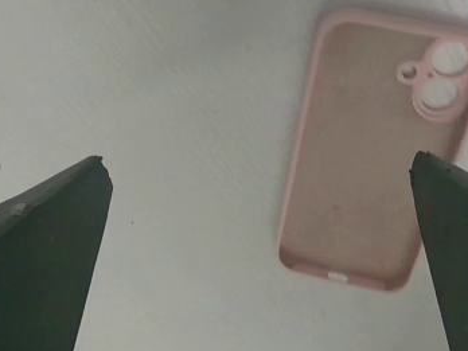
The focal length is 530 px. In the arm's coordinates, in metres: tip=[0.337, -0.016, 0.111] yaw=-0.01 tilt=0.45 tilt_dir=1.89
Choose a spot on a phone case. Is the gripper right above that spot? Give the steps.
Phone case: at (375, 109)
Spot straight below the gripper: (297, 46)
Gap right in the image ≈ 0.037 m
Gap up in the image ≈ -0.030 m
Image right, in the arm's axes = (cos(yaw), sin(yaw)) = (cos(-0.01), sin(-0.01)) = (1.000, -0.010)
Image up, in the arm's axes = (-sin(yaw), cos(yaw)) = (0.010, 1.000)
Move = gap right * image right + gap up * image up = 0.037 * (1.000, -0.010) + (-0.030) * (0.010, 1.000) = (0.037, -0.030) m
Target = tip + move = (0.337, -0.016) + (0.037, -0.030) = (0.374, -0.046) m
Distance to move = sqrt(0.037^2 + (-0.030)^2) = 0.048 m
Lined up (within 0.02 m)? 0.048 >= 0.02, so no
